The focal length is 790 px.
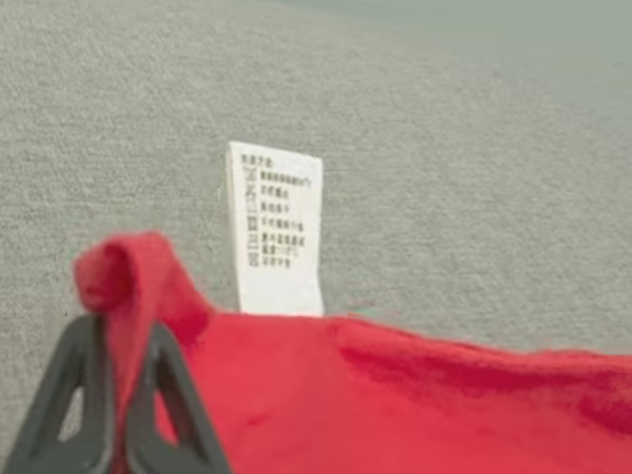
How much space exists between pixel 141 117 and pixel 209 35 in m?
0.085

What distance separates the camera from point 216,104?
10.43 inches

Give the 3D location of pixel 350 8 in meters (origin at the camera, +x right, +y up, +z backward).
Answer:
(0.029, 0.224, -0.826)

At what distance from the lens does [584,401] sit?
8.69 inches

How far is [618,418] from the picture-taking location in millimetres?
226

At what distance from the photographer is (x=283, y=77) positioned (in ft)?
0.999

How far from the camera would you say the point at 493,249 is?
275mm

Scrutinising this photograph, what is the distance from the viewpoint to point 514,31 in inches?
38.13

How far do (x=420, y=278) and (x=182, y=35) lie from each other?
13.2 centimetres

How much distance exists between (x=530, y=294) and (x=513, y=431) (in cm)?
7.2

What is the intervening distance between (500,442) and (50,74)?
0.531ft

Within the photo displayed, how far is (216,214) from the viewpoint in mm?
217

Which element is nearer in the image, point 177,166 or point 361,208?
point 177,166

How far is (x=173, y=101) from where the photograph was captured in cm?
25.4

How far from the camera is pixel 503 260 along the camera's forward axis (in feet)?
0.896

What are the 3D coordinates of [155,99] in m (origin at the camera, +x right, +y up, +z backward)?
(-0.050, 0.044, -0.249)

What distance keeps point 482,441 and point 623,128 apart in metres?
0.274

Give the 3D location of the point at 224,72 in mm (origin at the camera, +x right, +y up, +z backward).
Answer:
(-33, 59, -288)

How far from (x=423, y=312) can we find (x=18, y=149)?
0.393ft
